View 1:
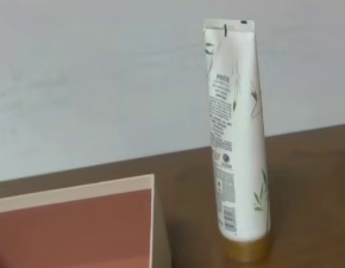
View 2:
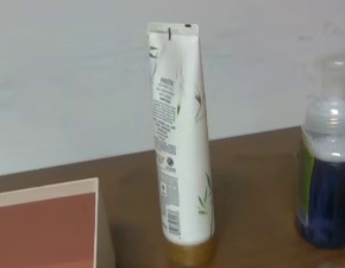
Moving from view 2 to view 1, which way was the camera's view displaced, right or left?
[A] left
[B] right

A

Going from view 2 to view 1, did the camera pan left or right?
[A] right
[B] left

B

